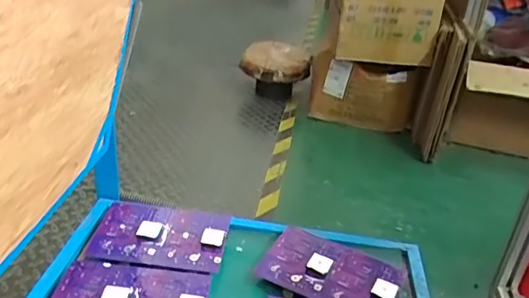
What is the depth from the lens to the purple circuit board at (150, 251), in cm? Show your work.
Edges: (96, 228), (225, 245)
Actual size across the line of sight: about 20.4 cm
Size in the image = sqrt((225 - 96)^2 + (245 - 228)^2) = 130 px
Focal length: about 510 px
Depth = focal length * actual size / size in the image = 510 * 20.4 / 130 = 80.0 cm
